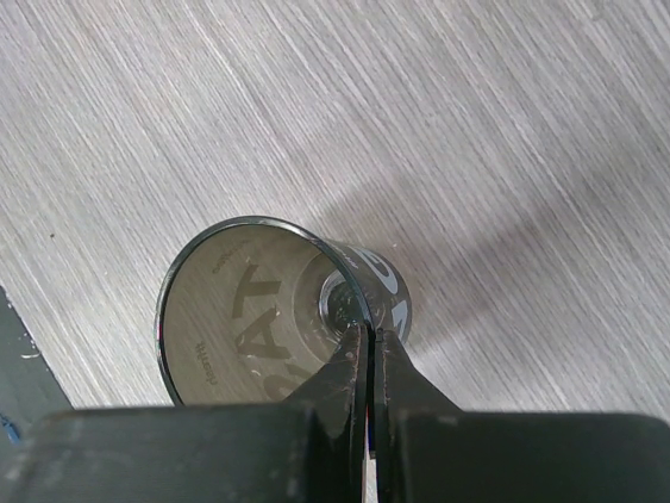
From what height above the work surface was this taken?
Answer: It's 9.1 inches up.
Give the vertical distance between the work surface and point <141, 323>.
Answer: It's 0.0 inches up.
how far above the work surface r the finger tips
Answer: The tips are 3.7 inches up.
